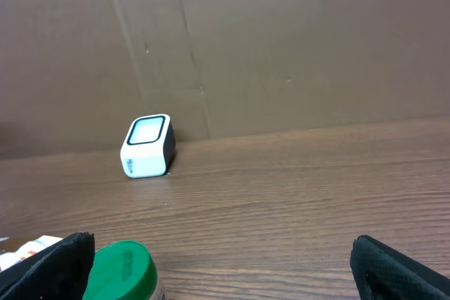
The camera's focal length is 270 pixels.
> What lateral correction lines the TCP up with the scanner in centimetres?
For the scanner: 14.9cm to the left.
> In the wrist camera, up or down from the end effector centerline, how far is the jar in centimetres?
Just 11.4cm down.
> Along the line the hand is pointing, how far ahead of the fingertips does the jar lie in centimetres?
The jar is 8.8cm ahead.
